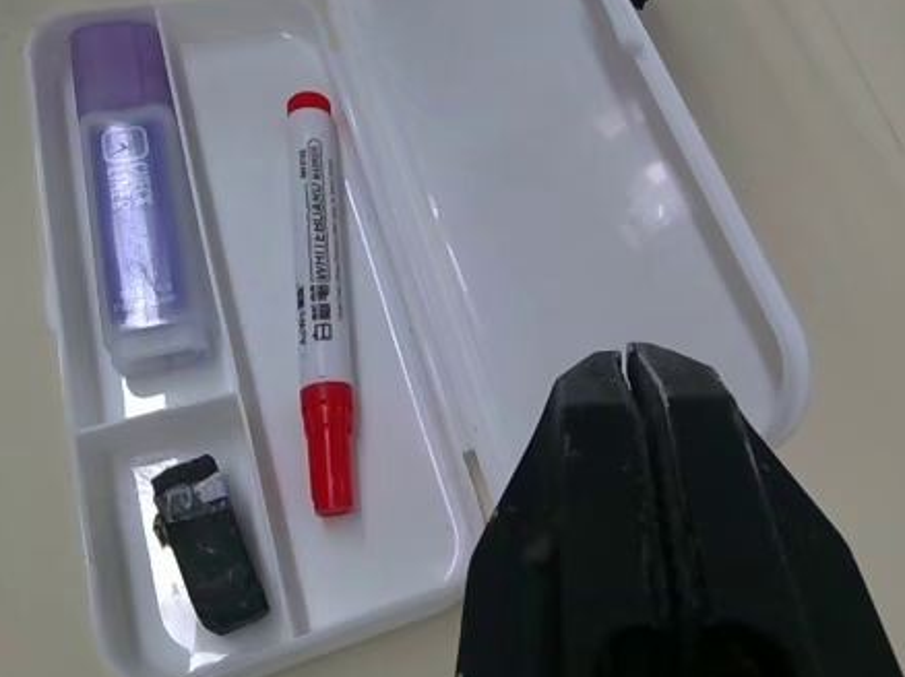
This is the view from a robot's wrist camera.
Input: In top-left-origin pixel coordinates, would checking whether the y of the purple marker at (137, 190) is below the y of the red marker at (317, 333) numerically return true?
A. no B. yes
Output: B
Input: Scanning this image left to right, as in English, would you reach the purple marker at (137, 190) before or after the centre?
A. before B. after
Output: A
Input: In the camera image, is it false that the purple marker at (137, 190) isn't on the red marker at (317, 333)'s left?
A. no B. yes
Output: B
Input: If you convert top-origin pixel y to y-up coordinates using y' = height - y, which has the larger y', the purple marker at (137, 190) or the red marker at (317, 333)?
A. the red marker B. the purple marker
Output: B
